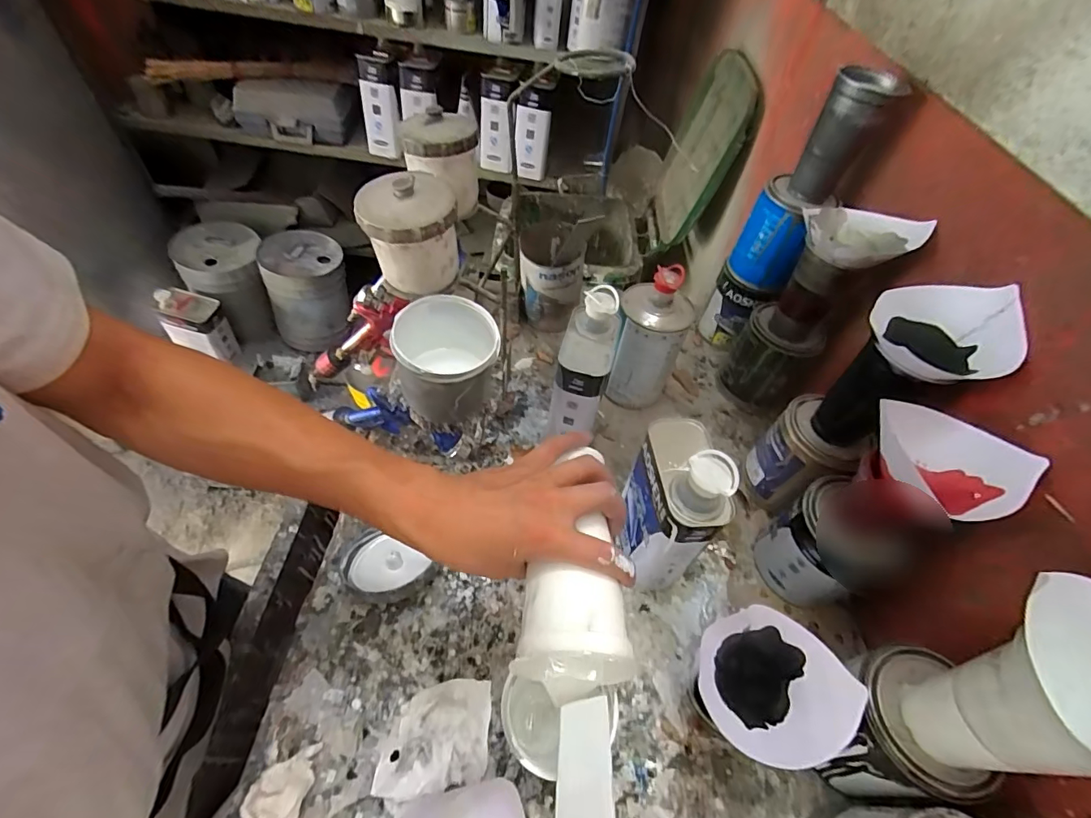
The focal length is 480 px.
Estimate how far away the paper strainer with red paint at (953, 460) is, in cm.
41.7
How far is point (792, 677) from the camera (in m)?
0.382
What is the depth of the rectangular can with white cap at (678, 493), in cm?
49.9
